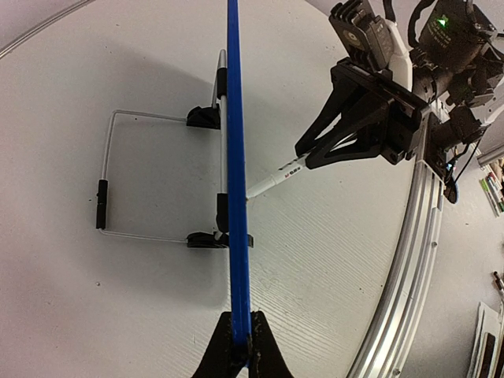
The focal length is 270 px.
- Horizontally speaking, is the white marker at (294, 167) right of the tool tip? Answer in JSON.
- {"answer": true}
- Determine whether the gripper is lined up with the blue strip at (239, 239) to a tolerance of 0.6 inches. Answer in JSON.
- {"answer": false}
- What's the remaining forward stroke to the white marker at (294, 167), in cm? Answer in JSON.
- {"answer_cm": 14.1}
